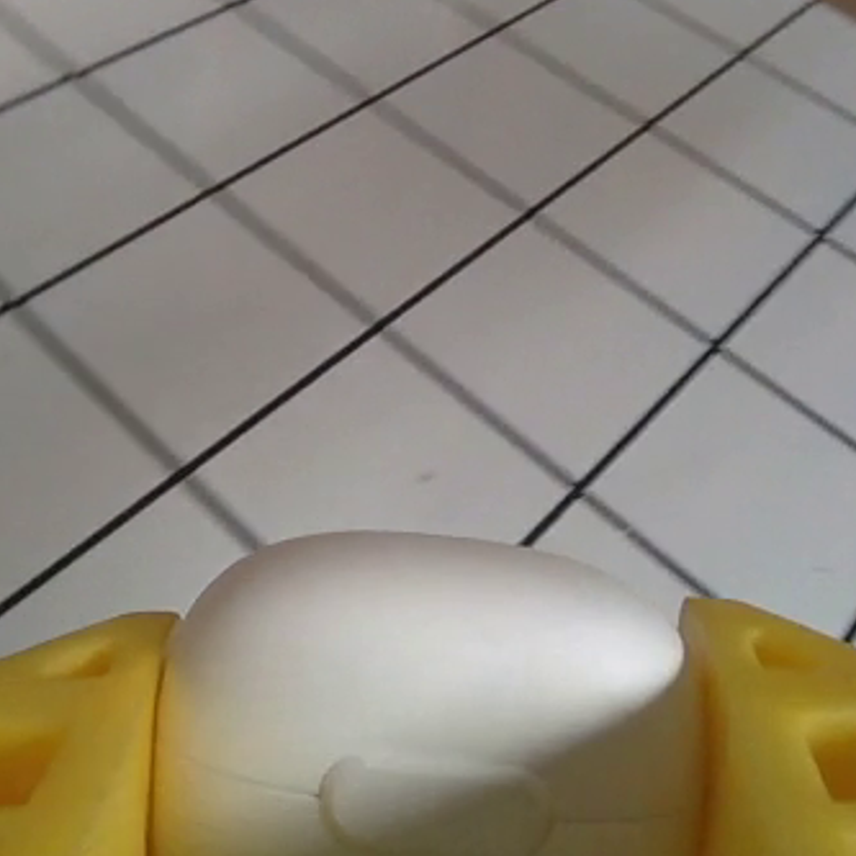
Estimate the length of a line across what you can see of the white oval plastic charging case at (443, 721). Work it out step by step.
True span ≈ 4.1 cm
Endpoints: (158, 721), (700, 721)
Span in pixels = 700 − 158 = 542 px
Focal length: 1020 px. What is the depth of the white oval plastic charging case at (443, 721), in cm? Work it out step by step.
Depth = focal length × true span / span in pixels = 1020 × 4.1 / 542 = 7.7 cm
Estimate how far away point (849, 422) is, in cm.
40.7
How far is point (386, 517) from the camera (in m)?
0.351
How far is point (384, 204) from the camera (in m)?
0.451
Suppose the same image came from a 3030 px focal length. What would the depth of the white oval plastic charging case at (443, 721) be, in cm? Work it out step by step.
Depth = focal length × true span / span in pixels = 3030 × 4.1 / 542 = 22.9 cm
